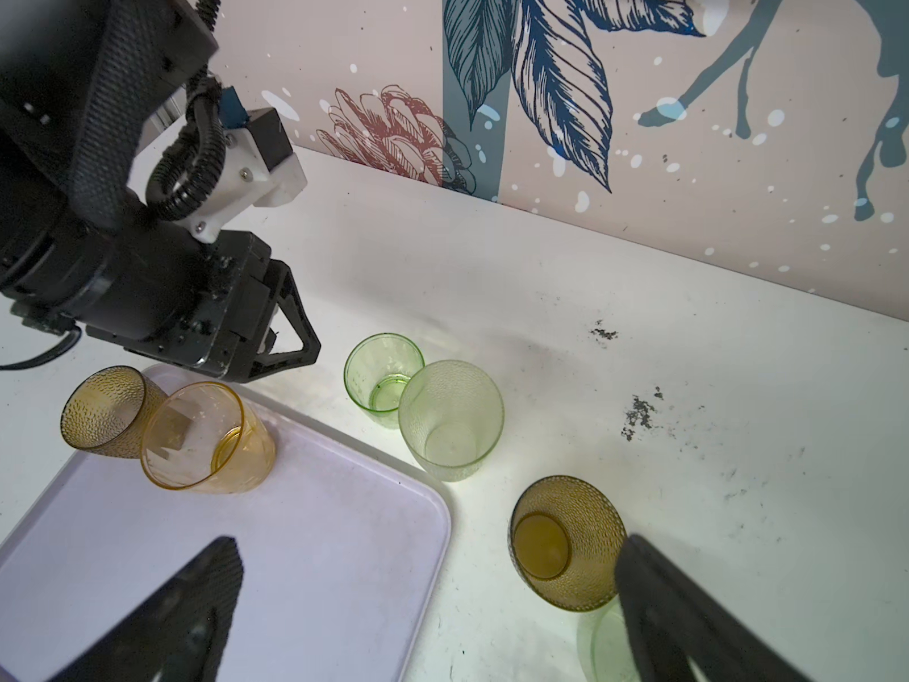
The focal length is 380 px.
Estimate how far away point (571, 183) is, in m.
0.49
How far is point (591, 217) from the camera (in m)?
0.51
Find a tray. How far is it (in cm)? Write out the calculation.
Pixel: (341, 529)
Edges: (11, 533), (450, 533)
Size in pixels = 450 - 11 = 439 px
Actual size: about 41.4 cm
Distance = focal length * actual size / size in pixels = 380 * 41.4 / 439 = 35.8 cm
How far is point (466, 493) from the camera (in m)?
0.36
